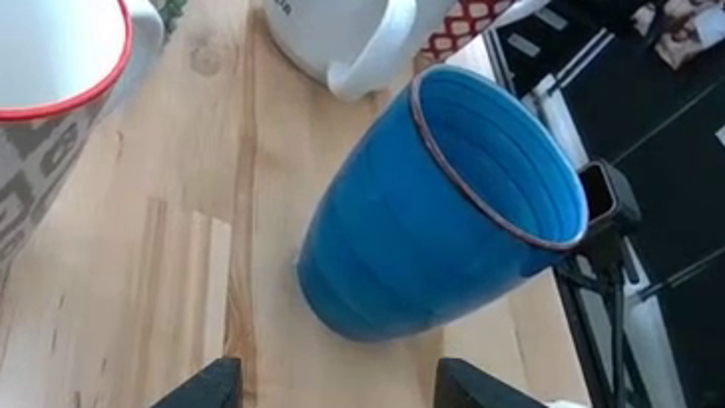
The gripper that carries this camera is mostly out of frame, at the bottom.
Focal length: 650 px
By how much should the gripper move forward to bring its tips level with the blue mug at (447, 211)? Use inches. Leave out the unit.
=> 4
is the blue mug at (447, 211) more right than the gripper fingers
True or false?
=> True
